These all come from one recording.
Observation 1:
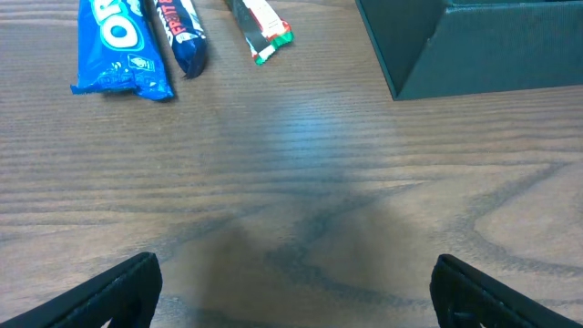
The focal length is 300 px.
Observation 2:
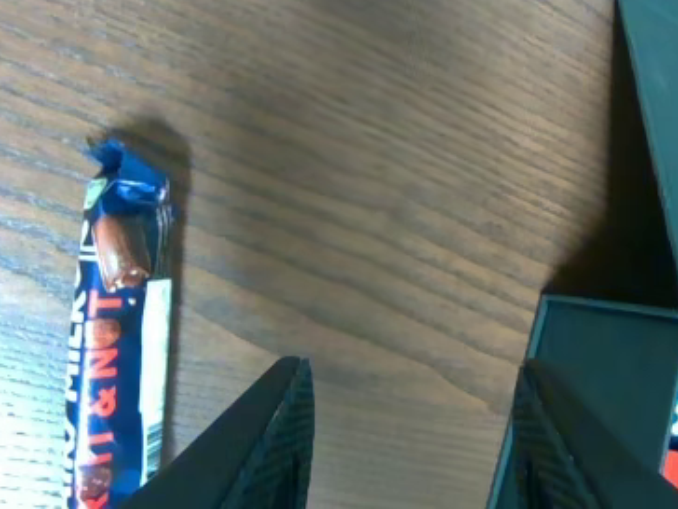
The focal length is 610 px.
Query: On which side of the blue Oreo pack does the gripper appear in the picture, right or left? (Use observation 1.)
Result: right
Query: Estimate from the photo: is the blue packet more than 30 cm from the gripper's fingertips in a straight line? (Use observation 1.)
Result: No
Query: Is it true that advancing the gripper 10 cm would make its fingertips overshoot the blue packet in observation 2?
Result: Yes
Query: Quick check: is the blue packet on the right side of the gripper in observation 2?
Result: No
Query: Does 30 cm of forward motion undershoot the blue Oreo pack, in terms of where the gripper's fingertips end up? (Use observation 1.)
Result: No
